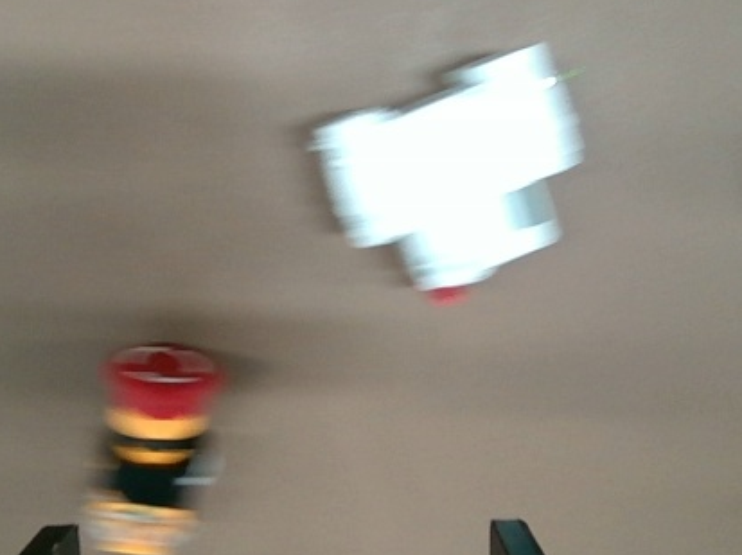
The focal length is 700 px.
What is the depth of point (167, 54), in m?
0.25
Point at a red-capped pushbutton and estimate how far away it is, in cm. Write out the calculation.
Pixel: (166, 381)
Edges: (106, 380), (221, 380)
Apparent span = 221 − 106 = 115 px
Physical span ≈ 4.1 cm
Distance from the camera = focal length × physical span ÷ apparent span = 700 × 4.1 ÷ 115 = 25.0 cm
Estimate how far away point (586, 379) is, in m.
0.30
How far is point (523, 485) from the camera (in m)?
0.31
